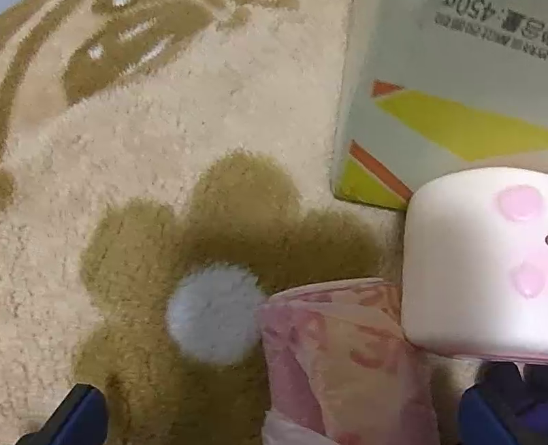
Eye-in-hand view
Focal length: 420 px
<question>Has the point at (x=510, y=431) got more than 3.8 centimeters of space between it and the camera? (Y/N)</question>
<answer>Y.</answer>
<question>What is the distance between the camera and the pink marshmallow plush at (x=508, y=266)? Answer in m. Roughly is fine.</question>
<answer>0.10 meters.</answer>
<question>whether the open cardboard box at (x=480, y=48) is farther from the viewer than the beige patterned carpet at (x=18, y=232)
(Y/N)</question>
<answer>N.</answer>
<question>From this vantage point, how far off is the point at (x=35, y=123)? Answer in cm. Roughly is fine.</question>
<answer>19 centimeters.</answer>
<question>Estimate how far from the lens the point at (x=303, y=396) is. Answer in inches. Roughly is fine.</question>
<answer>4 inches.</answer>
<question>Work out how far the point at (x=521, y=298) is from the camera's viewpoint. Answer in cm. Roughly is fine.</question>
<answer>9 centimeters.</answer>
